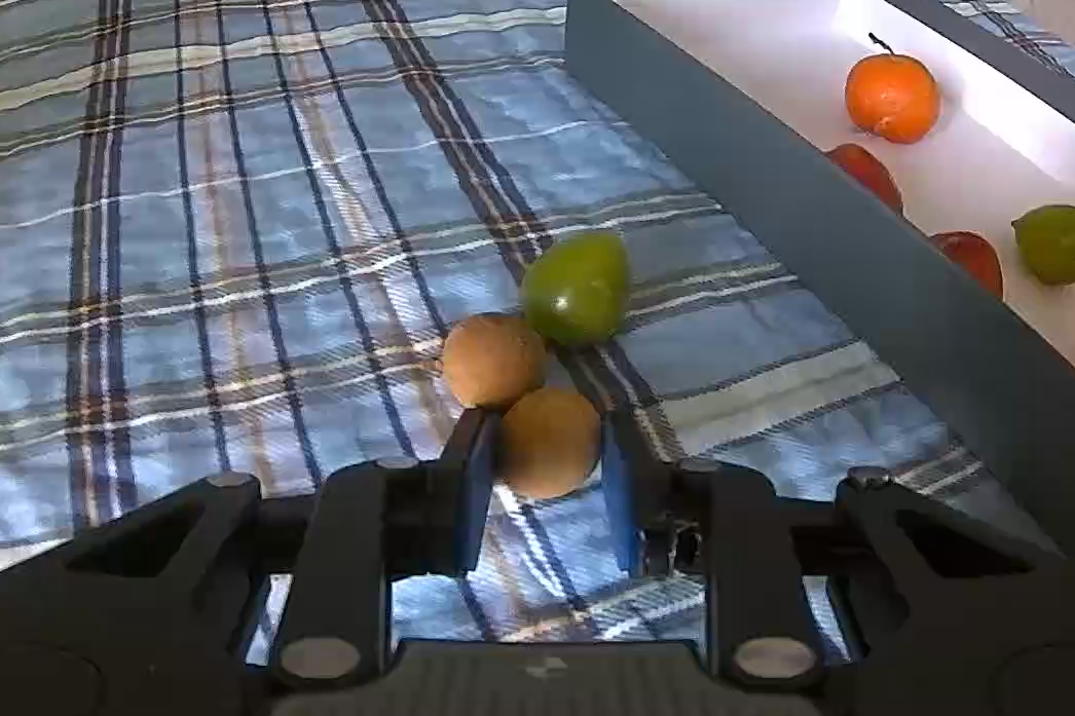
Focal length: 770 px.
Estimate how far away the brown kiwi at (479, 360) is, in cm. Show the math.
Physical size ≈ 2.4 cm
Opposite edges: (439, 358), (545, 364)
Size in the image = √((545 − 439)² + (364 − 358)²) = 106 px
Distance from the camera = focal length × physical size ÷ size in the image = 770 × 2.4 ÷ 106 = 17.4 cm
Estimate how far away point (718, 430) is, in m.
0.180
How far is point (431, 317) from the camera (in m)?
0.197
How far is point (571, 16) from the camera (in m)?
0.284
